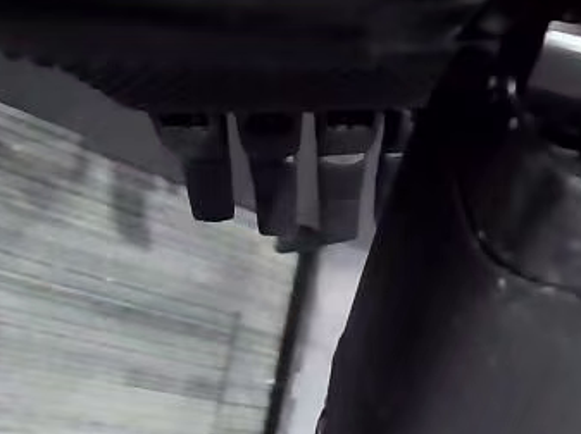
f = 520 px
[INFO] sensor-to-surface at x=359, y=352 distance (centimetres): 6.0
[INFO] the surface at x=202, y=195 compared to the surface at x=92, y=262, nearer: surface at x=202, y=195
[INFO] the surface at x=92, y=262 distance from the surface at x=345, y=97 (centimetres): 63.2
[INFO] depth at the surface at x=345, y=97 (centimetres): 7.3
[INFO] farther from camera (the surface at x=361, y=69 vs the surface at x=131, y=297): surface at x=131, y=297
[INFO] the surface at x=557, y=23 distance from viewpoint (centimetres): 4.7
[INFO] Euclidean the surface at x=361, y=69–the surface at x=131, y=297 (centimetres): 64.8
